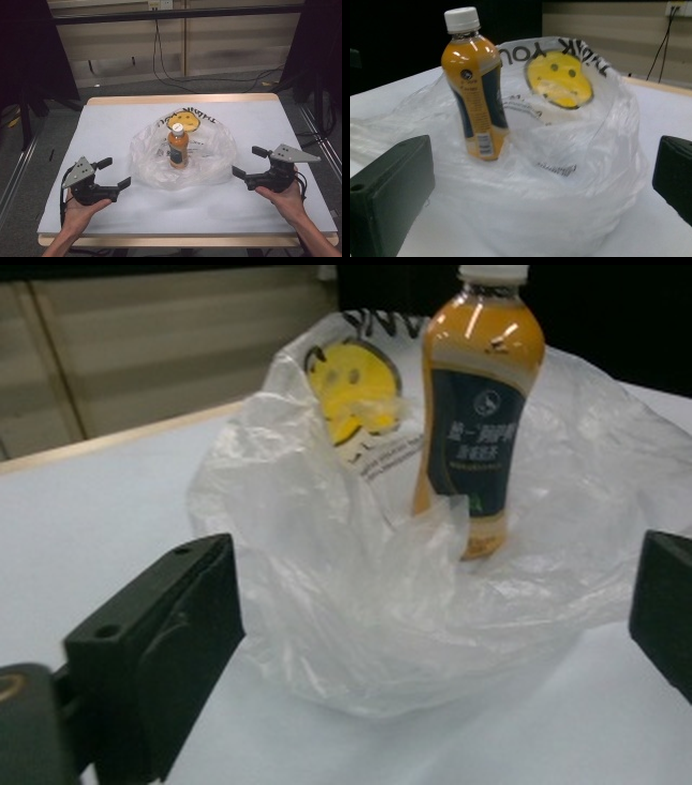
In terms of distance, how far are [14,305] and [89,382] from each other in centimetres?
25.1

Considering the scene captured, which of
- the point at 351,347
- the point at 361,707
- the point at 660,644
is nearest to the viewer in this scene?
the point at 660,644

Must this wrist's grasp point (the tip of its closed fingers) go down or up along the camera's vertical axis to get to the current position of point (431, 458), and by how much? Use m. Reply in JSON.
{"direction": "up", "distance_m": 0.044}

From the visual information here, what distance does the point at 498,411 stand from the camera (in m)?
0.226

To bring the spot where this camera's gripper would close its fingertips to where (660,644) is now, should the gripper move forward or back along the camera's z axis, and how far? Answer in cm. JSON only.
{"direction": "back", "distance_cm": 2.4}

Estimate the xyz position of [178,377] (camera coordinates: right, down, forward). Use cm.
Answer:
(-56.3, -50.2, 164.6)

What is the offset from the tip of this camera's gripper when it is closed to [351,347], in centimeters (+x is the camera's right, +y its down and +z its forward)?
(-1.6, -13.6, 23.0)

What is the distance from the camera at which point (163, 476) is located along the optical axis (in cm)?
37.3

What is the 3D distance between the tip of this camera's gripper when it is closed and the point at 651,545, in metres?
0.048

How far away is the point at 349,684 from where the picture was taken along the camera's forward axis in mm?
187

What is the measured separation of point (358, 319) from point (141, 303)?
1.388 meters

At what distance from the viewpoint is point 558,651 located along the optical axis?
0.219 m

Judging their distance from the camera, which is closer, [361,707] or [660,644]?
[660,644]

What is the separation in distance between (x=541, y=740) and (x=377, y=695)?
7.0 cm

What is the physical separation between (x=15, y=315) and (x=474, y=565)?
1464 millimetres

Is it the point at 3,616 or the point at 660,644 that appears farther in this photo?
the point at 3,616

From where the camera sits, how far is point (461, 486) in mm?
253

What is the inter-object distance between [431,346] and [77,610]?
22.4 cm

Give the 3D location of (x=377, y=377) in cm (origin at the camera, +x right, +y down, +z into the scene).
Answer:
(2.5, -11.2, 35.6)

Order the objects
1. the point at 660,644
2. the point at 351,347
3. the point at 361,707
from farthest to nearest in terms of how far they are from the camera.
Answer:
the point at 351,347 > the point at 361,707 > the point at 660,644

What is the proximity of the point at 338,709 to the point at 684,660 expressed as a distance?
0.145 meters

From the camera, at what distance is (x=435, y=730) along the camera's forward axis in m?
0.190

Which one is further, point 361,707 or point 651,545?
point 361,707

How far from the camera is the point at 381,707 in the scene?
18.9 centimetres

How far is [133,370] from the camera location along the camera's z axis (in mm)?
1526

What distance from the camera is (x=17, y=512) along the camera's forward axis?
0.333m

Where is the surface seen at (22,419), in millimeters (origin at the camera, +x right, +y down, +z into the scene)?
(-883, -288, 1370)
